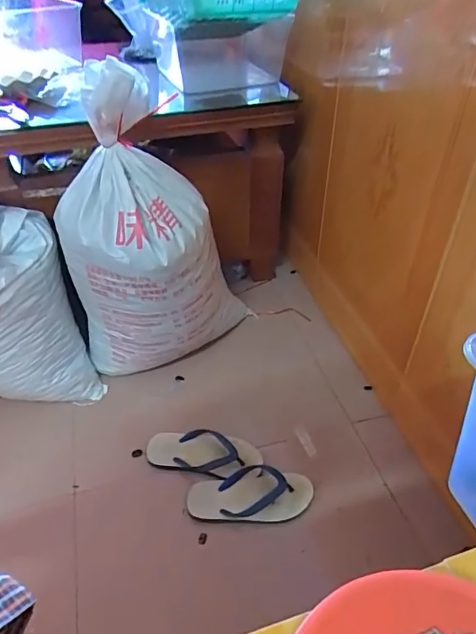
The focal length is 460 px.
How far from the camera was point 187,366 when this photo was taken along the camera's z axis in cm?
112.8

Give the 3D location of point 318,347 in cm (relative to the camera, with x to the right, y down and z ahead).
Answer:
(20.3, 7.8, 117.1)

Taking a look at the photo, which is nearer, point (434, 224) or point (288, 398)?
point (434, 224)

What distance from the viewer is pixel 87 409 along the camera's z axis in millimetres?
1059

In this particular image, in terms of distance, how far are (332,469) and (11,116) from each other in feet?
3.216

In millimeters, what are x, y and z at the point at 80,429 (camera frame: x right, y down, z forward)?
(-349, 249, 1021)

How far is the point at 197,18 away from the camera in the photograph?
0.904 meters

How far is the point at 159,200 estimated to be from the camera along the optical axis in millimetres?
879

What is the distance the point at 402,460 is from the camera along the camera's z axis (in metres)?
0.927

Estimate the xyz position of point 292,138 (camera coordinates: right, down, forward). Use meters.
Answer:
(0.134, -0.439, 1.132)

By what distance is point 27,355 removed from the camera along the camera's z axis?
957mm

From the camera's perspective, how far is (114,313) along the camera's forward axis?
0.964 m

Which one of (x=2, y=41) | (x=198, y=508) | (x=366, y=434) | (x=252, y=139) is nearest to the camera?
(x=198, y=508)

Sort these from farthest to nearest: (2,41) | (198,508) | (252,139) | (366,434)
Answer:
(2,41), (252,139), (366,434), (198,508)

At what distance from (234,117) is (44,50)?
652 mm

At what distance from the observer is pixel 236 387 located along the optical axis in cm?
111.0

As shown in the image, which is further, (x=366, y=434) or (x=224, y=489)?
(x=366, y=434)

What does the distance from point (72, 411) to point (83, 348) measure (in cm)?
14.6

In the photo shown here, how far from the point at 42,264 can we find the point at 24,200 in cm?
17.7

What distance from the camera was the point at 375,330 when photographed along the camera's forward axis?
1194 mm

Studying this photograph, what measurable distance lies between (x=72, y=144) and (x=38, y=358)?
454mm

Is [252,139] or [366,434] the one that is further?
[252,139]

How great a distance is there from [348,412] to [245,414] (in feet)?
0.758
